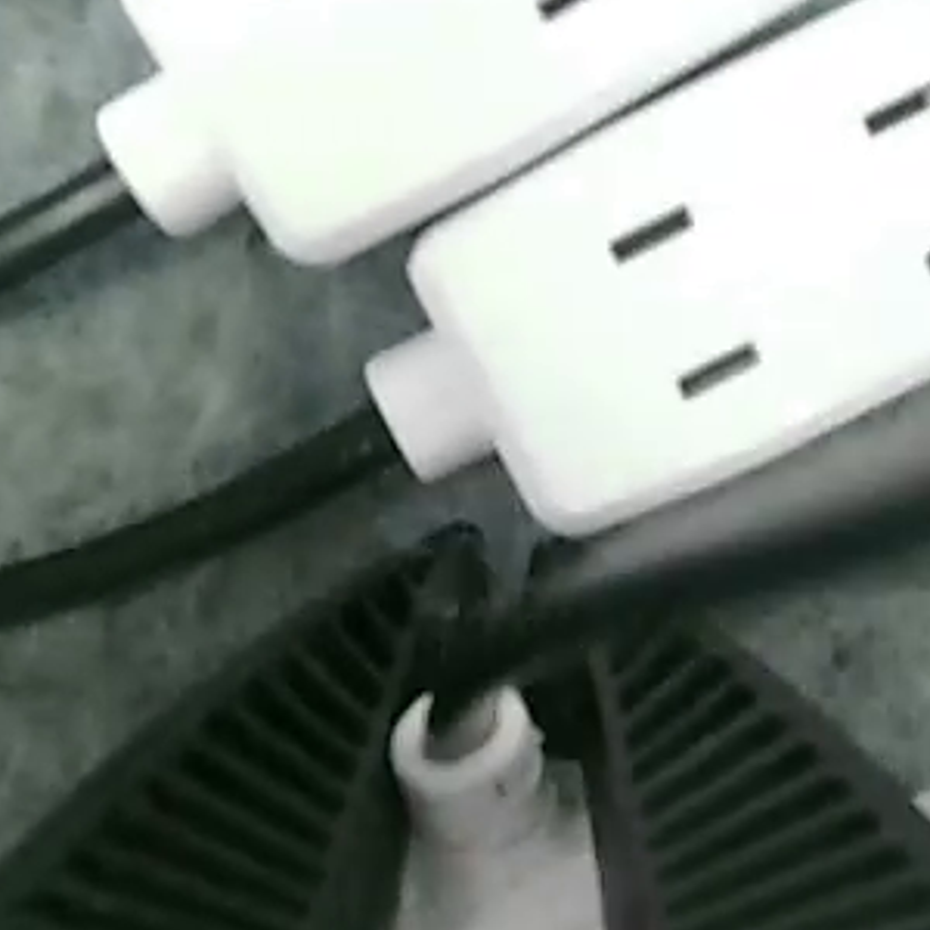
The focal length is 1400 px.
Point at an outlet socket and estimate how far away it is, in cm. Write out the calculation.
Position in the image: (739, 258)
Edges: (671, 96), (839, 425)
Size in pixels = sqrt((839 - 671)^2 + (425 - 96)^2) = 369 px
True size: about 2.9 cm
Depth = focal length * true size / size in pixels = 1400 * 2.9 / 369 = 11.0 cm
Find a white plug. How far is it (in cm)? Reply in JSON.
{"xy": [466, 801], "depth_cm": 10.6}
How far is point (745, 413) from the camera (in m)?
0.108
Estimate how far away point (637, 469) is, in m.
0.107
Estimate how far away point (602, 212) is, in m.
0.105
